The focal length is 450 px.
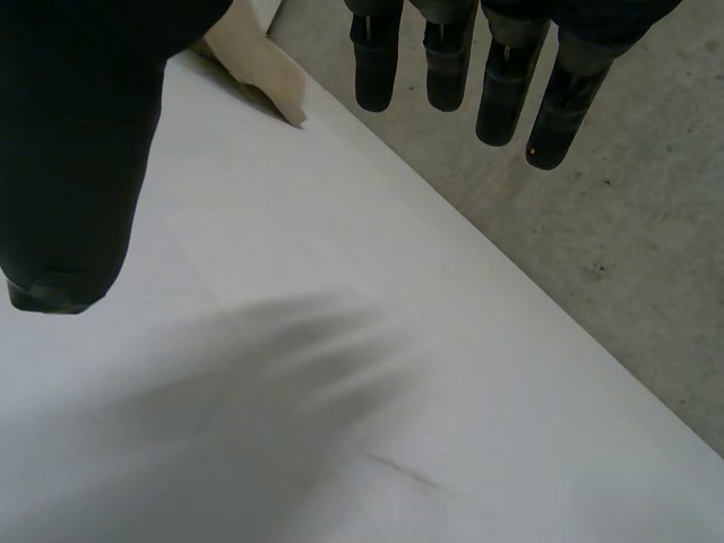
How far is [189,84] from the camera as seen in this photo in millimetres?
442

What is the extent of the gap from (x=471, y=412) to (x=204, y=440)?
0.180 metres

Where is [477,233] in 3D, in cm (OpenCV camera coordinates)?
(18.2, -5.2, 67.7)

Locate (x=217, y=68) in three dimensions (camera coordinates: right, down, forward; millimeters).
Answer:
(-166, -236, 523)

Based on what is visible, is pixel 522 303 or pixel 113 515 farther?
pixel 522 303

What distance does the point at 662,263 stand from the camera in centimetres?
57.2

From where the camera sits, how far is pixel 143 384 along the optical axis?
174 millimetres

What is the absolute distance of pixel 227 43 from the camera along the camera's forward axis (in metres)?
0.483

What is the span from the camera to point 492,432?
0.286 m

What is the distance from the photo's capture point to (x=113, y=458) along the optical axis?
0.483 feet

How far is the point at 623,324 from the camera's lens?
602 millimetres

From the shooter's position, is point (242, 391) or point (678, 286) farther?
point (678, 286)

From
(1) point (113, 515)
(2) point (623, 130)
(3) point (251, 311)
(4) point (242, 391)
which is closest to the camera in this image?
(1) point (113, 515)

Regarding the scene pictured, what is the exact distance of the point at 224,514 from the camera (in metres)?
0.154

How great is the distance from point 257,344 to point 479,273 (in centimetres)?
35.2

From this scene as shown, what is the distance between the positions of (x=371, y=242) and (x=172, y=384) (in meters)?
0.250

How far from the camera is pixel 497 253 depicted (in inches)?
25.78

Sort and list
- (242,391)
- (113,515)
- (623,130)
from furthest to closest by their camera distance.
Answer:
(623,130) > (242,391) > (113,515)

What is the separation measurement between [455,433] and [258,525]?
140mm

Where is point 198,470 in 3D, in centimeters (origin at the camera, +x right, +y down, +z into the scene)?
(-5.8, 7.4, 16.1)

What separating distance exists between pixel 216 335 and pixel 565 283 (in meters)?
0.563

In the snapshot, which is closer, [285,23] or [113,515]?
[113,515]

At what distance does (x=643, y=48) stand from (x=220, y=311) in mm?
633
